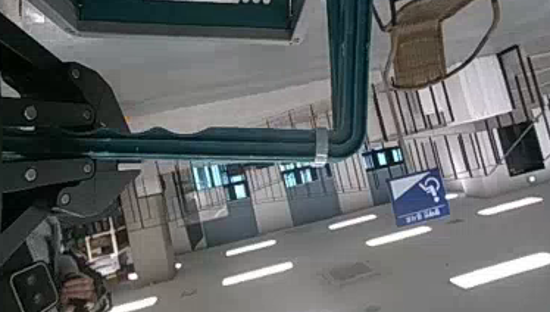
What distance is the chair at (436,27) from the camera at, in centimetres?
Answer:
The depth is 188.4 cm.
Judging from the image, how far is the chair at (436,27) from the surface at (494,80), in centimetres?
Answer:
Somewhere around 386.1 cm.
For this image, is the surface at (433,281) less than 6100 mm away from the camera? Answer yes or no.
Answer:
Yes
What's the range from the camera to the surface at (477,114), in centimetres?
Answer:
Looks like 478.2 cm.
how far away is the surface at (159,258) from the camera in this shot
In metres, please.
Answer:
It's 6.223 m away.
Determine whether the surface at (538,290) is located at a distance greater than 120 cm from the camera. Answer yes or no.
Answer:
Yes
